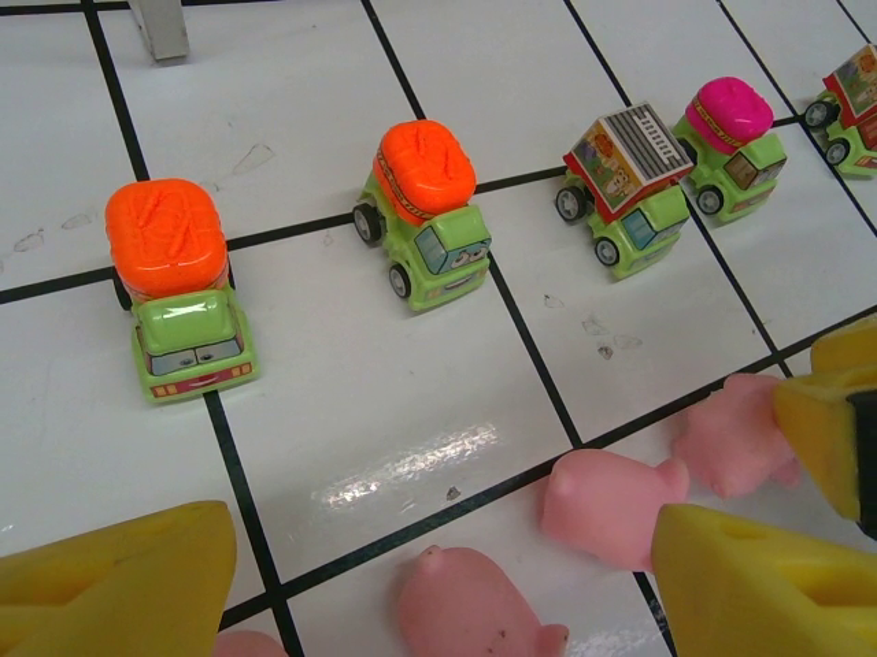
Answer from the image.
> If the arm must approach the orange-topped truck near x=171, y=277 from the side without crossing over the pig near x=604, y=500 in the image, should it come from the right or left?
Left
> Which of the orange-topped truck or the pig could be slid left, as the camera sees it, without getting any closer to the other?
The orange-topped truck
